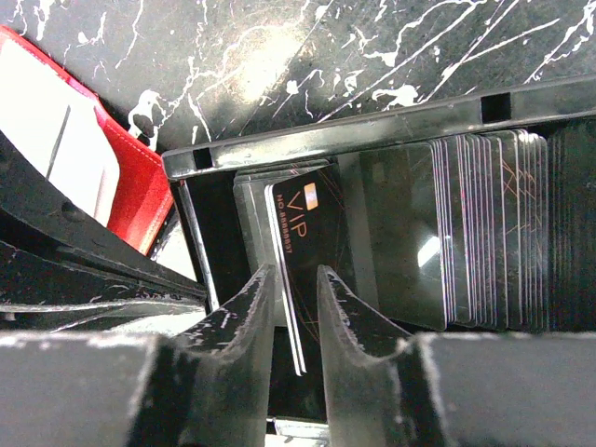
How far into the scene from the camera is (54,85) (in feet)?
0.75

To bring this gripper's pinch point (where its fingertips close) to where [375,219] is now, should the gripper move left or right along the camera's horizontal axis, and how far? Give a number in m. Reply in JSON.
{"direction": "right", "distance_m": 0.037}

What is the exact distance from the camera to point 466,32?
0.15 meters

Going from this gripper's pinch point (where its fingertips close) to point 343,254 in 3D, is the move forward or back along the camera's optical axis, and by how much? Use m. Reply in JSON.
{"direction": "forward", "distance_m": 0.022}

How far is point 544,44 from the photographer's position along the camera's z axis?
147mm

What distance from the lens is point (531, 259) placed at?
0.486ft

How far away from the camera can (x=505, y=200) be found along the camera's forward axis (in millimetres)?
144

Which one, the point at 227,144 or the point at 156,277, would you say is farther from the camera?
the point at 156,277

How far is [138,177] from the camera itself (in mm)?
216

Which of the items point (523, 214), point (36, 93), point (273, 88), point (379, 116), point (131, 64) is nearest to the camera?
point (379, 116)

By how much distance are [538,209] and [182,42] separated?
0.628 ft

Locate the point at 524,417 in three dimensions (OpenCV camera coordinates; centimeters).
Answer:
(1.8, 1.6, 3.0)

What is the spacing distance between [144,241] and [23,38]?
0.15m

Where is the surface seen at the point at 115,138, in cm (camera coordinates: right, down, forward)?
(-10.8, -5.2, 21.1)

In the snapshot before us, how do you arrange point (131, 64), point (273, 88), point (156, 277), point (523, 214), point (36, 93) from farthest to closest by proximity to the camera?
point (36, 93)
point (131, 64)
point (273, 88)
point (156, 277)
point (523, 214)

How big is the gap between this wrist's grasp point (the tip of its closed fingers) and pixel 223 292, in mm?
56

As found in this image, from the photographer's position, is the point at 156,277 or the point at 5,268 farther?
the point at 156,277

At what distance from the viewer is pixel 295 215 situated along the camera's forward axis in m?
0.13

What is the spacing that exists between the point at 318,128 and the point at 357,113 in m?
0.08

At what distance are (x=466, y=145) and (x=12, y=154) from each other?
0.16m

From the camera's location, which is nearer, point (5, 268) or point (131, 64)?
point (5, 268)

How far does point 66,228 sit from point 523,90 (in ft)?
0.50

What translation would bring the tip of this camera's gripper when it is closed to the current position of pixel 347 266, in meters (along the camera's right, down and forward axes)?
(0.024, 0.000, 0.028)

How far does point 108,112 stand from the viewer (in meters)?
0.23

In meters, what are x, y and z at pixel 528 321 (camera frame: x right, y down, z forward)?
(0.098, 0.041, 0.156)

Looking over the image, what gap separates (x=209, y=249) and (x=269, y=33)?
0.365 feet

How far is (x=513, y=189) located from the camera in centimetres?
14.1
